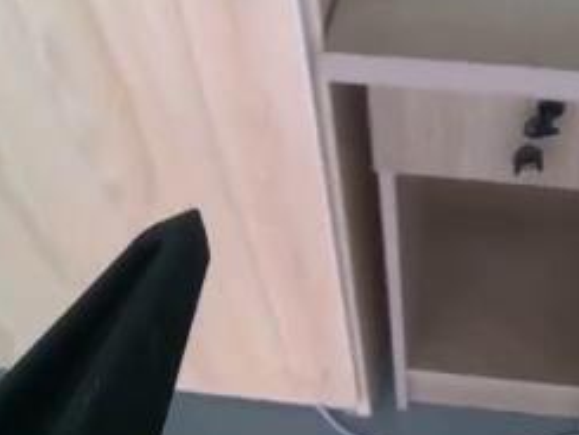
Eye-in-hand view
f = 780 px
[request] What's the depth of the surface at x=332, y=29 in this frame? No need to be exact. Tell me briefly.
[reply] From the lens, the surface at x=332, y=29 is about 61 cm away.
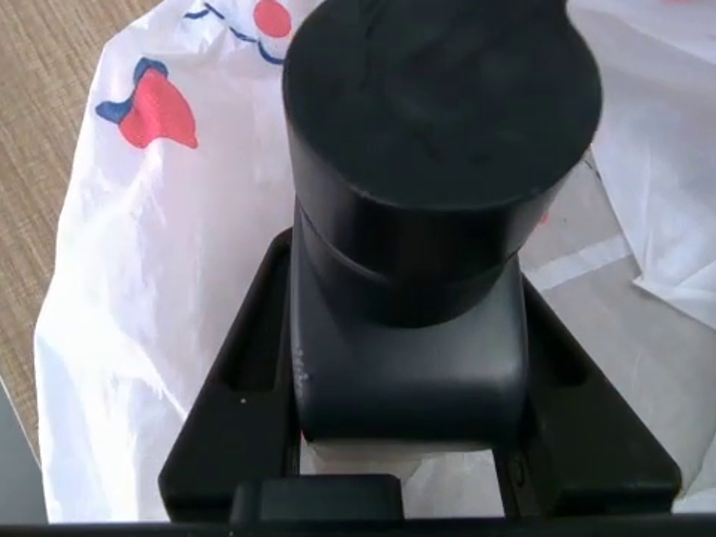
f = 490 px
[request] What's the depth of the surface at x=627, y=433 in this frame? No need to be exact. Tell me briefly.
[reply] From the lens, the surface at x=627, y=433 is about 7 cm away.
